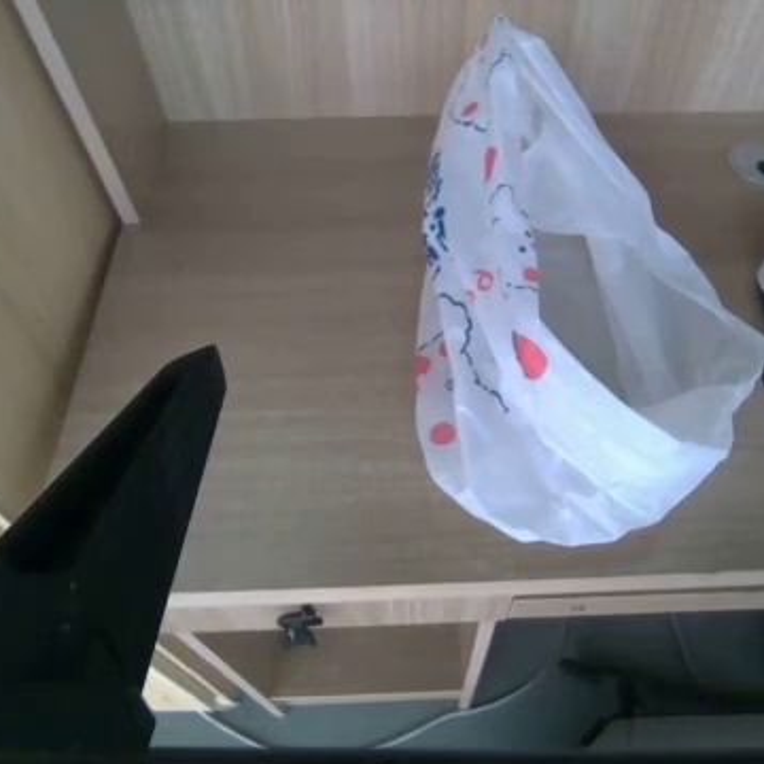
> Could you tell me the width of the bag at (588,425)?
26.4 centimeters
